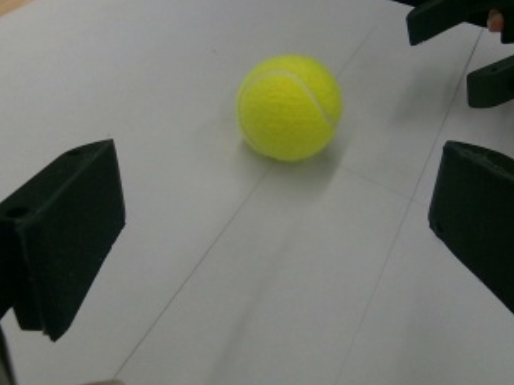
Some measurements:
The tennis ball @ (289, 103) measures 6.3 centimetres across.
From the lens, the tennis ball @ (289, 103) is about 20.9 centimetres away.
